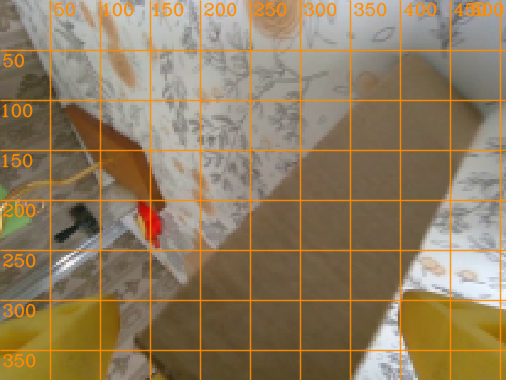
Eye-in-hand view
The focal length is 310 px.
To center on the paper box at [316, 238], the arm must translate right.
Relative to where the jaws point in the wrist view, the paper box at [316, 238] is 0.026 m up.
